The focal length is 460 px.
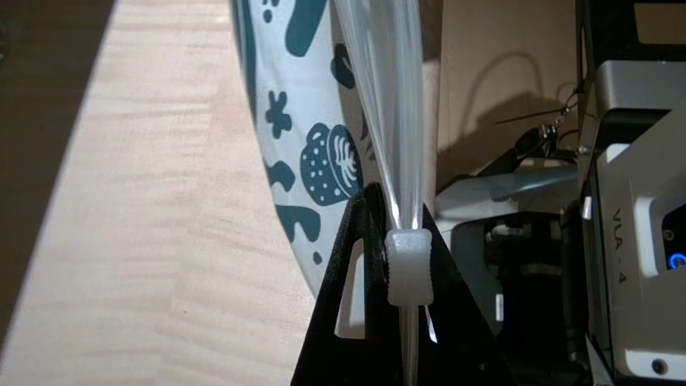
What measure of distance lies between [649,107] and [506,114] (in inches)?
29.15

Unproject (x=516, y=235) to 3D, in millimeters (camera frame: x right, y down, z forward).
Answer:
(320, 79, 838)

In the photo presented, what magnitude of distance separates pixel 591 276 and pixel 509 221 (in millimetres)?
430

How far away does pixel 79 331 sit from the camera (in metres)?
0.221

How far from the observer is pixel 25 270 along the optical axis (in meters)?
0.233

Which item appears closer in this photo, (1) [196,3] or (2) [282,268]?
(2) [282,268]

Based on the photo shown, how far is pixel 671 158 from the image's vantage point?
311 millimetres

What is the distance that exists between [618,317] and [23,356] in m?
0.401

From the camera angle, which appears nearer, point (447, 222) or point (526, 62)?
point (447, 222)

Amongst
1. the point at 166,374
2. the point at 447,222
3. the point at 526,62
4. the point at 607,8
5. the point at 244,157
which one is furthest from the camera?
the point at 526,62

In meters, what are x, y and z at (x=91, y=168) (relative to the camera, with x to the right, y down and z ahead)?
(-0.139, -0.013, 0.253)

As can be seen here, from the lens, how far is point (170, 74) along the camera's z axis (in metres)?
0.275

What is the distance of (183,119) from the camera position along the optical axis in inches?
10.37

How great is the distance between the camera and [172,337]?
8.65 inches

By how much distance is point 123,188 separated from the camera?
24.9 cm

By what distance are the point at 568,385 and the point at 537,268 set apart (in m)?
0.192

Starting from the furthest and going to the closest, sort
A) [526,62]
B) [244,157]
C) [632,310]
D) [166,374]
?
[526,62] → [632,310] → [244,157] → [166,374]

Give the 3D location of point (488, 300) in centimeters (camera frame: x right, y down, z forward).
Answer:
(23.6, 17.4, 73.2)

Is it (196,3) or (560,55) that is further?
(560,55)

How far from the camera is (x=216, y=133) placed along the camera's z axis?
0.853 feet

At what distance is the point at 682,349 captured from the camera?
31.3 cm

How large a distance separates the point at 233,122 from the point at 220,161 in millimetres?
25

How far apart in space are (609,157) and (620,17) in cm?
15.6
